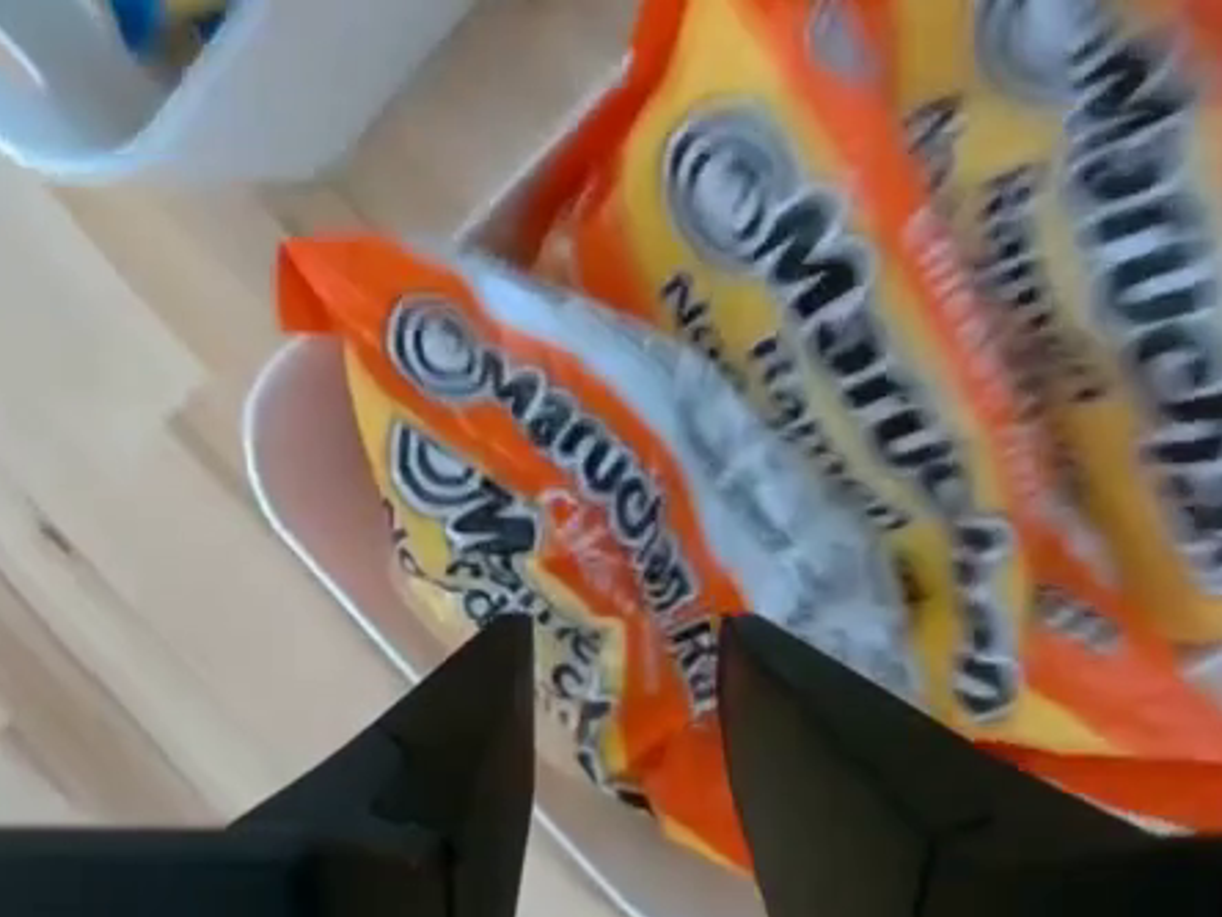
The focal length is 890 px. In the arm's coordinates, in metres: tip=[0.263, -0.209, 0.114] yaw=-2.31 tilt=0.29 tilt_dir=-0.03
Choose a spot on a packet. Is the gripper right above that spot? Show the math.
Packet: pixel (604, 508)
Where the gripper would land: (644, 614)
Gap right in the picture: about -0.006 m
Gap up in the picture: about 0.015 m
Picture right, in the arm's axes = (cos(yaw), sin(yaw)) = (cos(-2.31), sin(-2.31)) = (-0.674, -0.739)
Picture up, in the arm's axes = (-sin(yaw), cos(yaw)) = (0.739, -0.674)
Move = gap right * picture right + gap up * picture up = -0.006 * (-0.674, -0.739) + 0.015 * (0.739, -0.674) = (0.015, -0.006) m
Goal = tip + move = (0.263, -0.209) + (0.015, -0.006) = (0.278, -0.215) m
Length of the move = sqrt(0.015^2 + (-0.006)^2) = 0.016 m
Lined up (within 0.02 m)? 0.016 < 0.02, so yes
